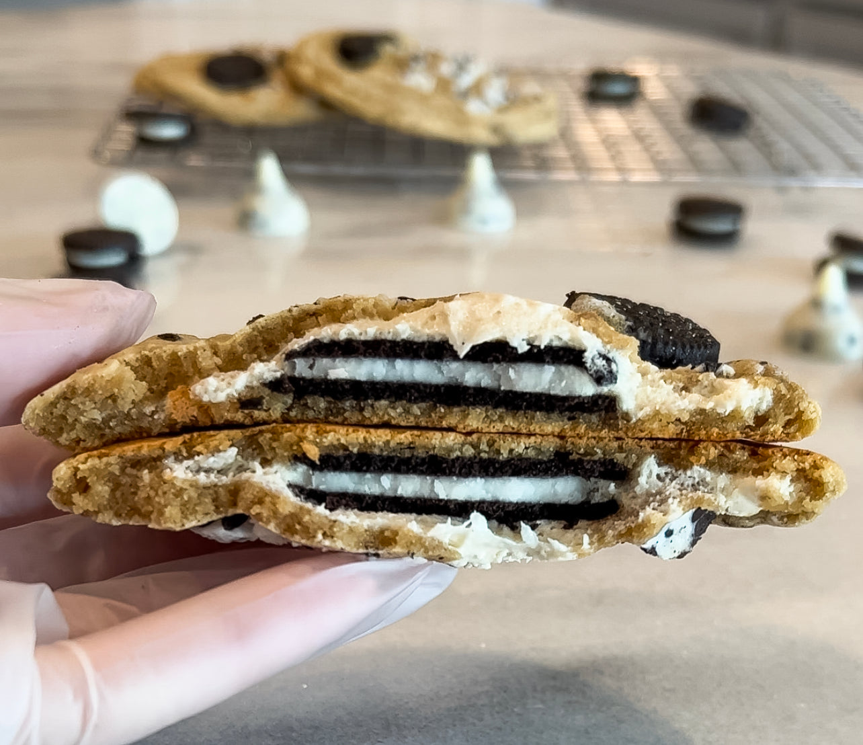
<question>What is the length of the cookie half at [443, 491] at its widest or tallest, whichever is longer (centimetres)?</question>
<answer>roughly 11.1 cm</answer>
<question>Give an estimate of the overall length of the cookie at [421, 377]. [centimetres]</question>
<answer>roughly 10.6 cm</answer>
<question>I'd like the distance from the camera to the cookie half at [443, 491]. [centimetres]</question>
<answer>roughly 18.7 cm</answer>
